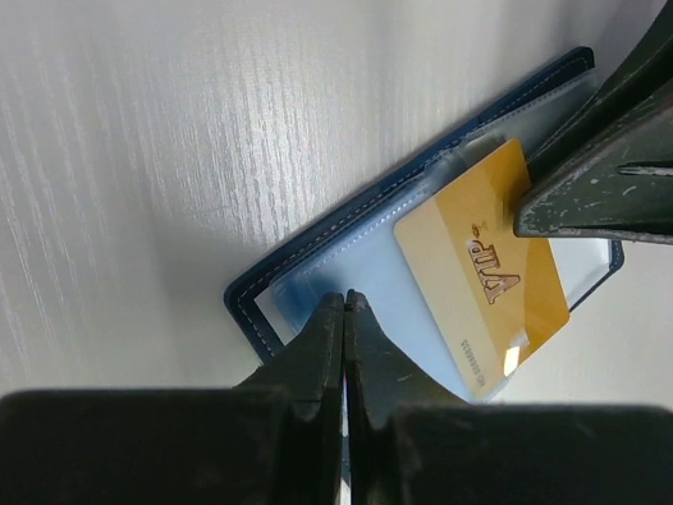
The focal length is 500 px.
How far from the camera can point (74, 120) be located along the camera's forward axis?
0.365 feet

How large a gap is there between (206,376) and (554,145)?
0.449ft

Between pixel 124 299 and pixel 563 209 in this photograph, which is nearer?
pixel 124 299

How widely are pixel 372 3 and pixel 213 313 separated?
99 mm

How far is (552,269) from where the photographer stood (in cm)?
19.0

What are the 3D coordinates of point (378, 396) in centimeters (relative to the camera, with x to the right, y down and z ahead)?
(0.6, 2.2, 7.5)

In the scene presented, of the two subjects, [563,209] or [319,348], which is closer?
[319,348]

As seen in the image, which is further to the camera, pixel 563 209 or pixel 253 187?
pixel 563 209

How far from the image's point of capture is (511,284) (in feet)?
0.603

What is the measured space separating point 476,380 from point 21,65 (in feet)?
0.570

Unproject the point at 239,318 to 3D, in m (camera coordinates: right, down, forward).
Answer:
(-0.028, 0.019, 0.144)

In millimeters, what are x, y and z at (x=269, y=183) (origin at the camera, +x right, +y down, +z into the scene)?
(-19, -19, 139)

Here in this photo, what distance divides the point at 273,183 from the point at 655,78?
0.128 m

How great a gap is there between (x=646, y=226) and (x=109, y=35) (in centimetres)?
16.6

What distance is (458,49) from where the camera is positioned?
15.8 centimetres

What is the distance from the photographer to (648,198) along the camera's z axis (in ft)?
0.519

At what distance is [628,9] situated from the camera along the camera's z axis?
0.636 ft

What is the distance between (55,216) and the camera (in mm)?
115

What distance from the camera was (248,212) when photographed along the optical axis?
13.8cm

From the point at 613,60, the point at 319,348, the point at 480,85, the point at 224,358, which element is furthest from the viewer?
the point at 613,60

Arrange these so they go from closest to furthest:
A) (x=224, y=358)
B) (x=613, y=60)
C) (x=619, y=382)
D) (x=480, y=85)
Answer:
(x=224, y=358) < (x=480, y=85) < (x=613, y=60) < (x=619, y=382)

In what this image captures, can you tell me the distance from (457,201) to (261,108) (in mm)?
71

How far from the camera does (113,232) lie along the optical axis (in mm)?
122
